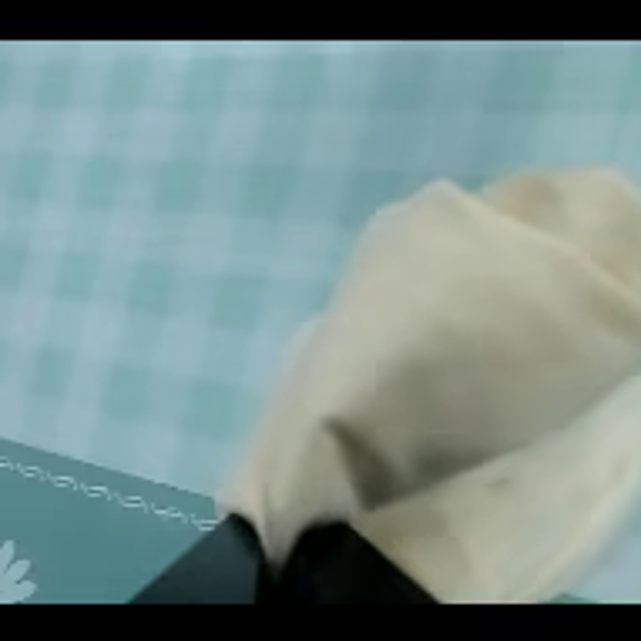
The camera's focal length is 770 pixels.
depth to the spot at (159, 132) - 0.598 metres
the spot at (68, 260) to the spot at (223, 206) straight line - 0.147 metres
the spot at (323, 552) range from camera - 0.154 metres
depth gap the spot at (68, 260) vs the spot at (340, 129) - 0.081 metres
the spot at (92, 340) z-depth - 0.585 metres
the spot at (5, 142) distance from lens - 0.664 metres
